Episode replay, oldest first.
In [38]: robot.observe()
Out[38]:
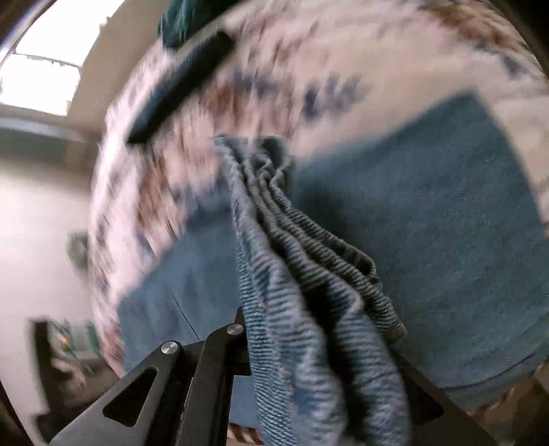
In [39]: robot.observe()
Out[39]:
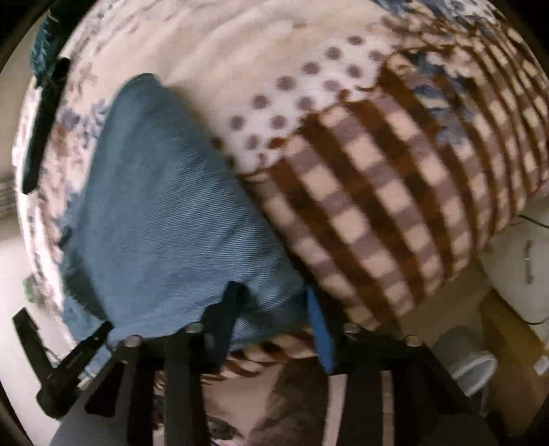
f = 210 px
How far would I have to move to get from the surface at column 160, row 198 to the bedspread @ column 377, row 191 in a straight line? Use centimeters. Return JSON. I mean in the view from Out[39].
{"estimate_cm": 12.0}

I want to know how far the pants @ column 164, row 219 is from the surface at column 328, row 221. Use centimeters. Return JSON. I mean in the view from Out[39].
{"estimate_cm": 9.2}

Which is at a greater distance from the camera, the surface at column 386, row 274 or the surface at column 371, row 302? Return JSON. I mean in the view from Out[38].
{"estimate": "surface at column 386, row 274"}

